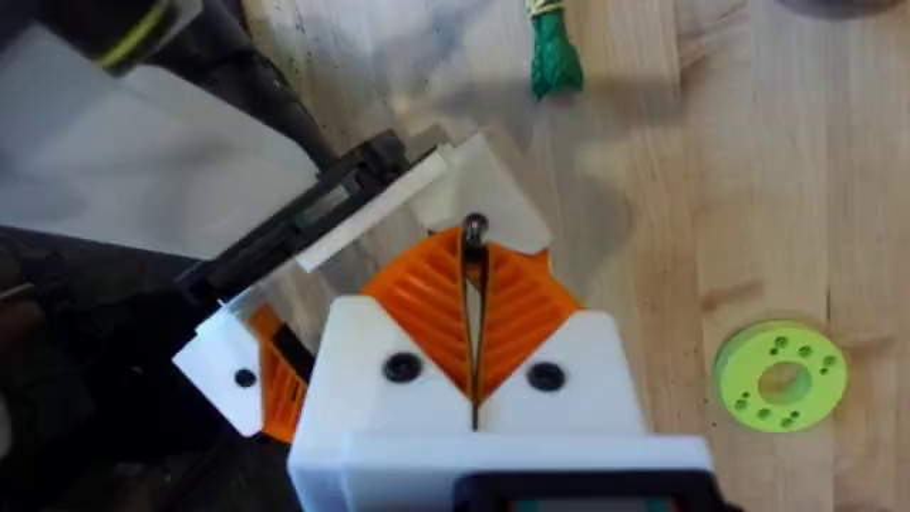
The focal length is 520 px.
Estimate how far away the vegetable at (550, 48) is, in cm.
34.2
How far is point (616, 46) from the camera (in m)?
0.354
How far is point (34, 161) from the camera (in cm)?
12.7
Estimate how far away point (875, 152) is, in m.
0.359
